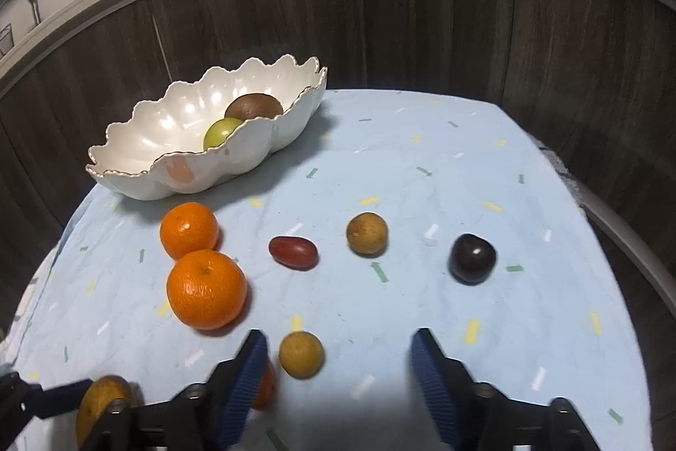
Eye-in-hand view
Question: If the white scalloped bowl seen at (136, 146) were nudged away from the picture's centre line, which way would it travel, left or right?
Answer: left

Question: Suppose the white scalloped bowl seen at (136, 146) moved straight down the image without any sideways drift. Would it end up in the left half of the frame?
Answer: yes

